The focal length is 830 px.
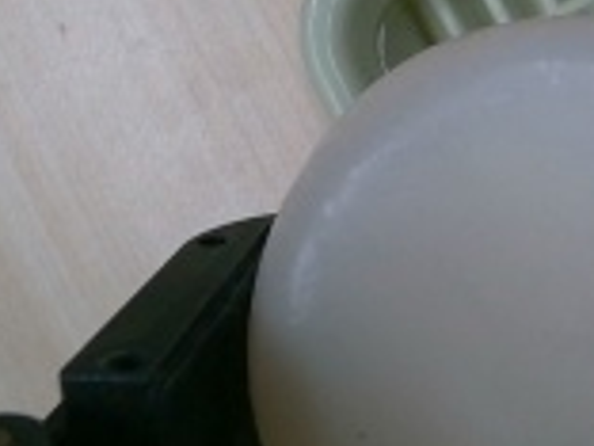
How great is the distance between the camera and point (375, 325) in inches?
2.88

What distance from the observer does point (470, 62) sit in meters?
0.072

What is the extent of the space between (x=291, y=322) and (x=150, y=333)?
0.039 ft

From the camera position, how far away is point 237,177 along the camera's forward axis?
17.9 centimetres

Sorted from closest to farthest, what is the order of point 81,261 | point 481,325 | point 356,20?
point 481,325 → point 356,20 → point 81,261

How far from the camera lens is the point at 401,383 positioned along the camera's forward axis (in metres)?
0.073

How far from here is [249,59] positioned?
175mm

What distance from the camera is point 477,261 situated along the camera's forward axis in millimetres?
69

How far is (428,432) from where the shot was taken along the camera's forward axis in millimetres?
73

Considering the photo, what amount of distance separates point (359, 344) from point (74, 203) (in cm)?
12.5

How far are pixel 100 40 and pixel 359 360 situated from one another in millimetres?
128

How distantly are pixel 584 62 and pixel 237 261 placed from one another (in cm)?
4.1

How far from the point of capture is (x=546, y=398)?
0.069 metres

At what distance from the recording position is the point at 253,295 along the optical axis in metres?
0.082

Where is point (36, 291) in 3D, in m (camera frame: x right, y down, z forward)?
(-0.053, 0.014, 0.192)

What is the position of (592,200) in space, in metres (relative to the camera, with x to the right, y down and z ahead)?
(0.025, -0.002, 0.067)

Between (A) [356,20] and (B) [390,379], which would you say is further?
(A) [356,20]

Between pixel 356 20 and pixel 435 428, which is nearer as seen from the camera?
pixel 435 428

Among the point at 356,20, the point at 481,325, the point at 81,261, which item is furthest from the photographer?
the point at 81,261

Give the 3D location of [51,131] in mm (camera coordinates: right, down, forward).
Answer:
(-49, -19, 188)

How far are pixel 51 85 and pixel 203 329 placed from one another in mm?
122

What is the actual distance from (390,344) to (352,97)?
0.235 ft
